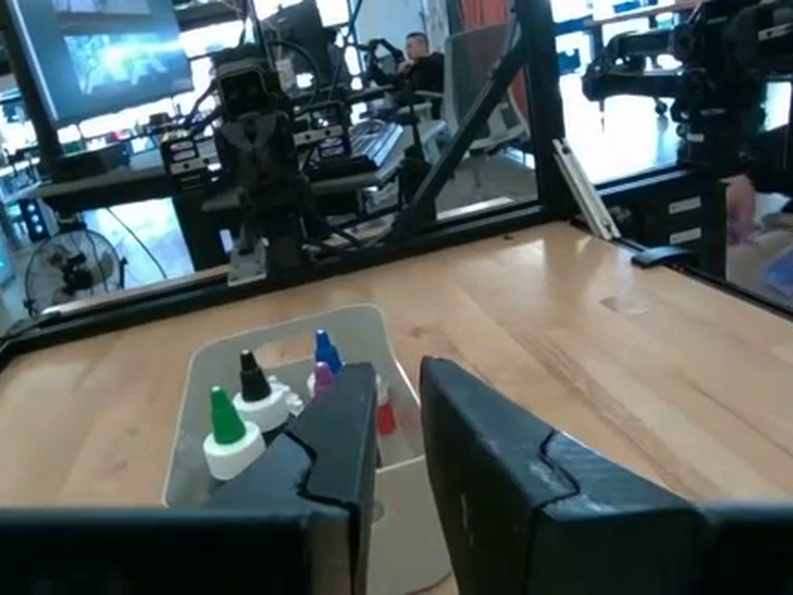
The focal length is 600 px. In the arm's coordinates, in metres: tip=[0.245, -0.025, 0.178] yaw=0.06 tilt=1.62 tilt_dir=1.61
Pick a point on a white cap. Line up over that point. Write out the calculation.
White cap: at (228, 458)
Where the gripper would land: below the picture
Offset right in the picture ≈ -0.081 m
Offset up in the picture ≈ 0.135 m
Picture right, in the arm's axes = (cos(yaw), sin(yaw)) = (cos(0.06), sin(0.06)) = (0.998, 0.060)
Picture up, in the arm's axes = (-sin(yaw), cos(yaw)) = (-0.060, 0.998)
Move = offset right × picture right + offset up × picture up = -0.081 × (0.998, 0.060) + 0.135 × (-0.060, 0.998) = (-0.089, 0.130) m
New position = tip + move = (0.245, -0.025) + (-0.089, 0.130) = (0.156, 0.105) m
Distance to move = √((-0.089)² + 0.130²) = 0.158 m
Already lined up (within 0.02 m)? 0.158 ≥ 0.02, so no
